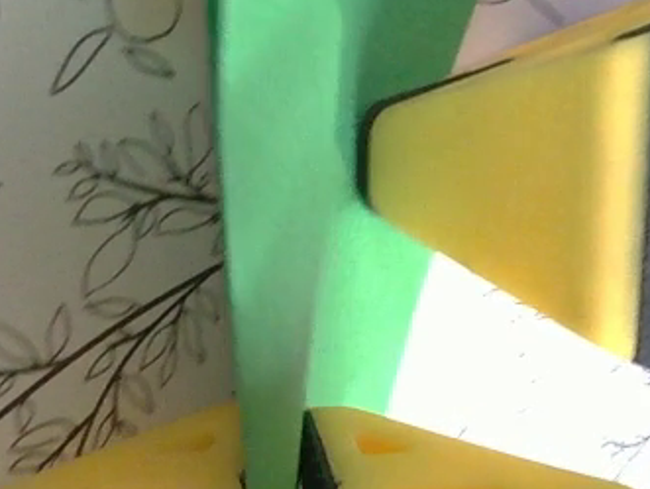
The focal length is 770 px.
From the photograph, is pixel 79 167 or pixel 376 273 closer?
pixel 79 167

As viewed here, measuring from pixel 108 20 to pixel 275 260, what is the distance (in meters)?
0.038

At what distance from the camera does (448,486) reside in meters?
0.073

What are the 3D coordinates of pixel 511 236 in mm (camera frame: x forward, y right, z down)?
(89, 21, -1)

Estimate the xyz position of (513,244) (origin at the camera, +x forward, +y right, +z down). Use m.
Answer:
(0.089, 0.022, 0.000)

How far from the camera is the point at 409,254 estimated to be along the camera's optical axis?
11.8 centimetres

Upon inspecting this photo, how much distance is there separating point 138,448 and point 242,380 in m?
0.021

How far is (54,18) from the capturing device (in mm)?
78

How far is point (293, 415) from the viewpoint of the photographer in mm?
101

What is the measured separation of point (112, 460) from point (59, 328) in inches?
0.65

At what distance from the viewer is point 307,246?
0.105 m

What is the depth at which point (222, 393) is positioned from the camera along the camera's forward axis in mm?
101

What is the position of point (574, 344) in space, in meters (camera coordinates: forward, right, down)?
(0.153, 0.048, 0.019)

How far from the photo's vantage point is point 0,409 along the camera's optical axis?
3.24 inches

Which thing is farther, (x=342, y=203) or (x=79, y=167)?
(x=342, y=203)

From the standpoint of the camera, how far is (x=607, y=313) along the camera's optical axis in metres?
0.083

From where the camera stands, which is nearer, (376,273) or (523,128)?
(523,128)

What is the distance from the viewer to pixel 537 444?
0.150 metres

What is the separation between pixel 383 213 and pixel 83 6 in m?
0.048

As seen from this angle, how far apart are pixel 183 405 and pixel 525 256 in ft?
0.148

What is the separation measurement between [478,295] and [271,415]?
0.049 m
